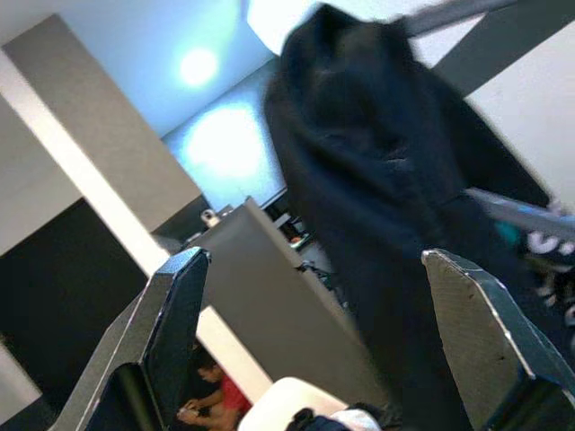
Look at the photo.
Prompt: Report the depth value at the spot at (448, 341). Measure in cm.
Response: 9.3cm

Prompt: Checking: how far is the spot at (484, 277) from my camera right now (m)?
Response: 0.087m

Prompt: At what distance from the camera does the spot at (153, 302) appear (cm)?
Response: 7.9cm

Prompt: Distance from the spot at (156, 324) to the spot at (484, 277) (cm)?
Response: 7.6cm

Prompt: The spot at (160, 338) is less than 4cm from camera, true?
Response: No

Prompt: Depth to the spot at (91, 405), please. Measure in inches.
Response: 2.5in

